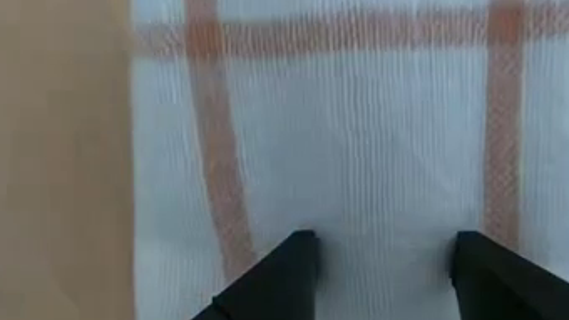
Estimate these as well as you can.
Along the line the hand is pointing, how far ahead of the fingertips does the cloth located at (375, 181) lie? 1.1 cm
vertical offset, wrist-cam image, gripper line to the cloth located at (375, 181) 1.2 cm up
